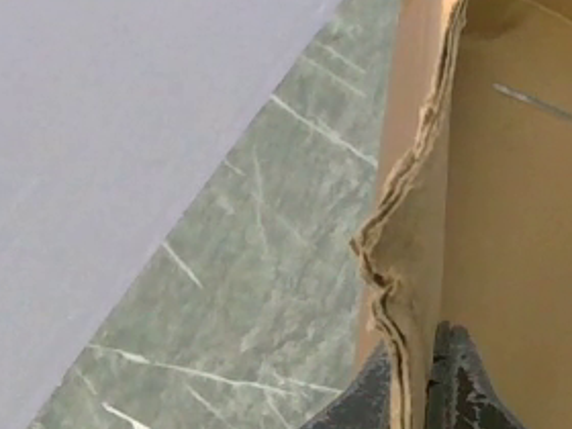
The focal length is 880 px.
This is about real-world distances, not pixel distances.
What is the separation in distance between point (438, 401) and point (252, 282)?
1.766 feet

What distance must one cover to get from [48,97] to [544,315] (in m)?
0.370

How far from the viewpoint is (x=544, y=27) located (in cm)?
49.5

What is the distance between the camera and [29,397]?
2.181 ft

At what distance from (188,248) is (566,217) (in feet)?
1.070

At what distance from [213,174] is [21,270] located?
0.535 feet

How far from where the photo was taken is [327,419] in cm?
10.1

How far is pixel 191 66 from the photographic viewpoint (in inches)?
27.54

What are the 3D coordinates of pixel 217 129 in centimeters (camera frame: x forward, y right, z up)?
(72.9, -5.0, 6.7)

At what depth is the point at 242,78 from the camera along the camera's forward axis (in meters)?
0.735

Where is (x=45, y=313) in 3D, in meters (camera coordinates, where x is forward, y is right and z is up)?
(0.660, -0.162, -0.070)

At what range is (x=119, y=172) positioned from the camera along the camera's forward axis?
67.7 cm

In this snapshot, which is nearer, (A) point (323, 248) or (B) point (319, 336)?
(B) point (319, 336)

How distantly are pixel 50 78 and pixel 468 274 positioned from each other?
337 mm

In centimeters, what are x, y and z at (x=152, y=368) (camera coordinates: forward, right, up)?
(63.7, -8.8, -10.7)

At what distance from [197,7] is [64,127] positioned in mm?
137

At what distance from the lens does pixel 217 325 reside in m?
0.632

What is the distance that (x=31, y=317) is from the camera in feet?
2.142

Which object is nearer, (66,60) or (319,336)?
(319,336)

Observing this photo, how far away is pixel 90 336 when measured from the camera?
0.687m
